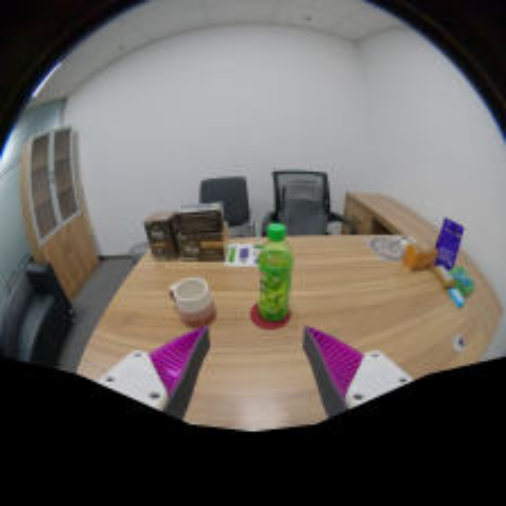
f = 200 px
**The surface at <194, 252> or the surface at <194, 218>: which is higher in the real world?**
the surface at <194, 218>

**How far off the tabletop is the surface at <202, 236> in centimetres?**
9.3 centimeters

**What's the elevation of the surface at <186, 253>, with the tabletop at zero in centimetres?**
3.3 centimeters

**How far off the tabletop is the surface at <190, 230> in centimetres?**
11.2 centimeters

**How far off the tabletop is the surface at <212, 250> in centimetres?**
4.5 centimeters

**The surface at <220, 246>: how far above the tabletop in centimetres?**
5.8 centimeters

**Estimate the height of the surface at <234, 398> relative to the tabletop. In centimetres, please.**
0.0 centimeters

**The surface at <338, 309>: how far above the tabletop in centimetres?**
0.0 centimeters

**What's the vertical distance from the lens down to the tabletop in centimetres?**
33.5 centimeters

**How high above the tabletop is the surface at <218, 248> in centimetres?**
5.1 centimeters

